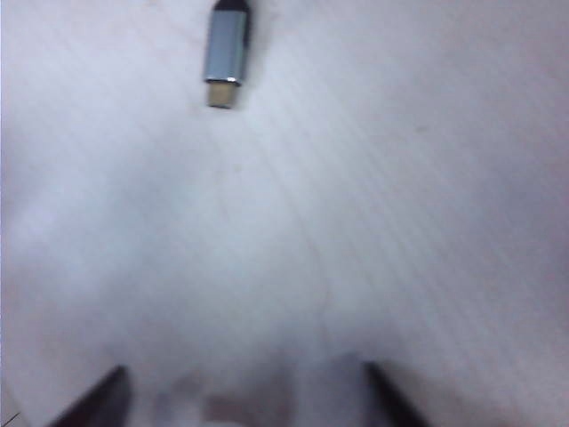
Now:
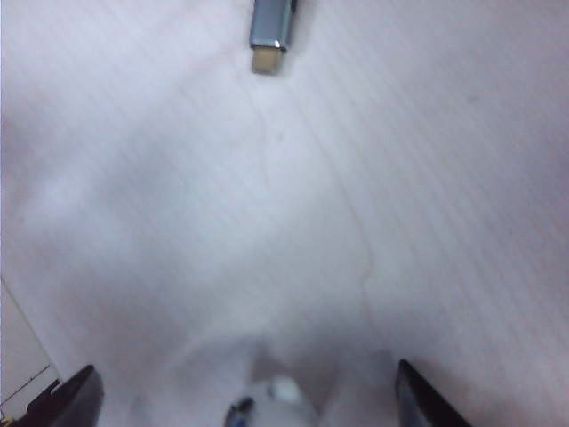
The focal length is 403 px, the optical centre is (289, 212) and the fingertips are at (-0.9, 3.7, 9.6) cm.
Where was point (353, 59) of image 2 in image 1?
[305, 92]
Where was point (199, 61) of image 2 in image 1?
[156, 95]
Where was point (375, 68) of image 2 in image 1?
[327, 101]
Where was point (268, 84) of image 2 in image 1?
[225, 117]
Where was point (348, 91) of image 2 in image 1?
[302, 123]
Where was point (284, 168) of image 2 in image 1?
[242, 200]
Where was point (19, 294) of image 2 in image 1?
out of view
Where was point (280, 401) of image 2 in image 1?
out of view
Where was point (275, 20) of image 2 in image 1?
[228, 55]
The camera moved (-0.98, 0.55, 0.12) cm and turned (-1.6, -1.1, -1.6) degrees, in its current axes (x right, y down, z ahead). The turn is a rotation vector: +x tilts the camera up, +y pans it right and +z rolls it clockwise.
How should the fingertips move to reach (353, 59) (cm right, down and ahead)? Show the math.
Match in image 1: (305, 92)
Lens distortion: small
Without the rotation = (305, 92) rotated by (1.6, 1.1, 1.6) degrees = (316, 80)
Disparity in x = 316 - 353 = -37 px
Pixels from centre = 316 - 289 = 27 px
Depth = (focal length × move right - pixels from centre × move ahead) / disparity = (403 × (-0.98) - 27 × 0.12) / (-37) = (-394.94 - 3.24) / (-37) = -398.18 / (-37) = 10.8 cm
Right of the camera = (x - centre x) × depth / focal length = (353 - 289) × 10.8 / 403 = 1.7 cm
Down from the camera = (y - centre y) × depth / focal length = (59 - 212) × 10.8 / 403 = -4.1 cm
Offset = (right, down, depth) - fingertips = (1.7, -4.1, 10.8) - (-0.9, 3.7, 9.6) = (2.6, -7.8, 1.2) cm
If I closed now, would that point be between the fingertips? no
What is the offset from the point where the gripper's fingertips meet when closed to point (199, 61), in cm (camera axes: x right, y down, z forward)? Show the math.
Match in image 1: (156, 95)
Lens distortion: small
Without the rotation = (156, 95) rotated by (1.6, 1.1, 1.6) degrees = (167, 80)
Disparity in x = 167 - 199 = -32 px
Pixels from centre = 167 - 289 = -122 px
Depth = (focal length × move right - pixels from centre × move ahead) / disparity = (403 × (-0.98) - (-122) × 0.12) / (-32) = (-394.94 - (-14.64)) / (-32) = -380.3 / (-32) = 11.9 cm
Right of the camera = (x - centre x) × depth / focal length = (199 - 289) × 11.9 / 403 = -2.7 cm
Down from the camera = (y - centre y) × depth / focal length = (61 - 212) × 11.9 / 403 = -4.5 cm
Offset = (right, down, depth) - fingertips = (-2.7, -4.5, 11.9) - (-0.9, 3.7, 9.6) = (-1.8, -8.2, 2.3) cm
If I closed now, would that point be between the fingertips? no
